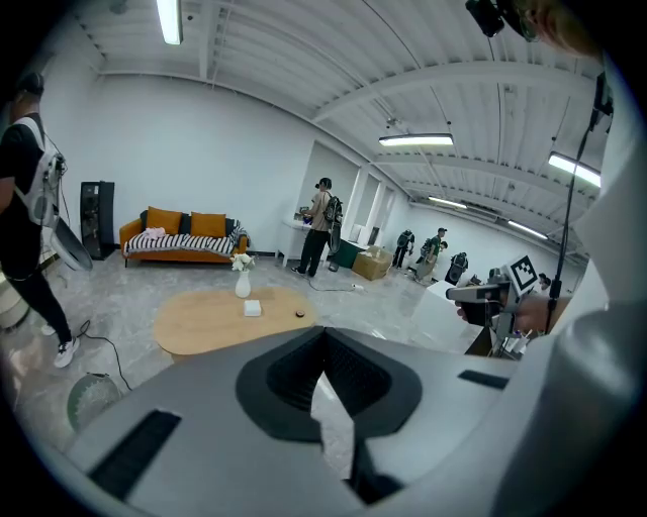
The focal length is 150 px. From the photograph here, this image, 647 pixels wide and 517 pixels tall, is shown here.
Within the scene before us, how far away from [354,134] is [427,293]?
10.523 ft

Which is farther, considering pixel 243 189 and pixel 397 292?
pixel 397 292

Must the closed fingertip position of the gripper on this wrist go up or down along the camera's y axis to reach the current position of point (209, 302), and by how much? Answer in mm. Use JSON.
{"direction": "down", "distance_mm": 228}

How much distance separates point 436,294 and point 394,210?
408.1 centimetres

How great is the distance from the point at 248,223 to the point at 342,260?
6.763 ft

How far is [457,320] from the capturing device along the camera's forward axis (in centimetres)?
146.9

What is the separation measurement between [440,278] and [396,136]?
16.057 ft

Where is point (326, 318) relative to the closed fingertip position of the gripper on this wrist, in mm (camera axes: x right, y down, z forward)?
(28, 653, 1535)

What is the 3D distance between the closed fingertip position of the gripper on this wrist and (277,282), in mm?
2094

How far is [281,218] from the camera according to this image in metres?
2.75

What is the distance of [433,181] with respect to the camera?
3.52 metres

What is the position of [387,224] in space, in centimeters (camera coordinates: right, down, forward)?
(226.4, -108.6, 506.8)

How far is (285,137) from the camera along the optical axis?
7.219 ft

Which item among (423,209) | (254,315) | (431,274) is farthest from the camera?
(423,209)

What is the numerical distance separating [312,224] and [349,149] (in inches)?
88.66

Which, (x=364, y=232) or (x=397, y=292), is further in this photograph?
(x=364, y=232)

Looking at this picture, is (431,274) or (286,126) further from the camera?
(431,274)

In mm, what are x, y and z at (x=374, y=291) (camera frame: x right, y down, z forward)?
(942, 651, 2676)

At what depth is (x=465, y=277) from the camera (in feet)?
12.19

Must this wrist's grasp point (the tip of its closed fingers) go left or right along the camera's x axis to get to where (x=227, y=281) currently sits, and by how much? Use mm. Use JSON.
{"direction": "left", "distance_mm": 1190}

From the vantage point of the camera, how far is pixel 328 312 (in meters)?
1.76

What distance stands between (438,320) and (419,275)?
2.80 meters

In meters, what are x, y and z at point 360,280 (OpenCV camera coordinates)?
(0.757, 0.496, 3.019)

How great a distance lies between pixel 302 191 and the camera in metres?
2.86

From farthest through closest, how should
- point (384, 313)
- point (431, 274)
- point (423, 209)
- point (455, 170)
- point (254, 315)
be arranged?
point (423, 209), point (431, 274), point (455, 170), point (384, 313), point (254, 315)

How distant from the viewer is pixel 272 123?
1.97 metres

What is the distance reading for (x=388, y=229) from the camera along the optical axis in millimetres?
5186
